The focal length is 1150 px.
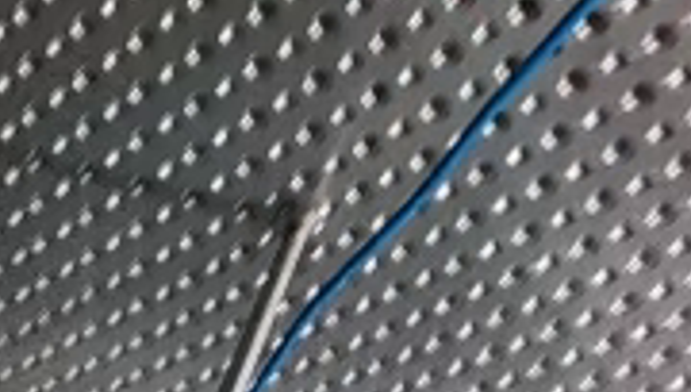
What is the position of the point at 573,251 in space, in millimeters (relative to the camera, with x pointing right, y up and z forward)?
(76, -18, 382)

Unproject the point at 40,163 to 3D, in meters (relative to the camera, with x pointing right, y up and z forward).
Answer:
(-0.109, 0.012, 0.416)

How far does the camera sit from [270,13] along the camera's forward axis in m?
0.362

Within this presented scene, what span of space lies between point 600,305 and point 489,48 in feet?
0.331

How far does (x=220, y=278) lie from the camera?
424 millimetres

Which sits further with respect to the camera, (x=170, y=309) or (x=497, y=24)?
(x=170, y=309)

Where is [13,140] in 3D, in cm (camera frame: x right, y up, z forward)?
(-11.8, 2.0, 41.2)

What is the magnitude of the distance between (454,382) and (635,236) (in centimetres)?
9.4

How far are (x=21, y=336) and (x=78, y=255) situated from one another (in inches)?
2.23

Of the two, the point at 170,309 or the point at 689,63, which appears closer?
the point at 689,63

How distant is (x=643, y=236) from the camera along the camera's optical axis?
37.3 cm

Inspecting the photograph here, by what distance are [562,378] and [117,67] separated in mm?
190

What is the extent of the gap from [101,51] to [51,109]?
0.107ft

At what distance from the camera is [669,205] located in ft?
1.197

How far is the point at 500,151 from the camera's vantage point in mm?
367

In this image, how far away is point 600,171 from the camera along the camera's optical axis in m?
0.363

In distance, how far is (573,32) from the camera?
33.9cm

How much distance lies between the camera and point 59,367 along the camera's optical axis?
0.471m

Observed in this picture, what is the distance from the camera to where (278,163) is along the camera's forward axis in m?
0.391

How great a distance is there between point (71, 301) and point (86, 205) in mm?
50
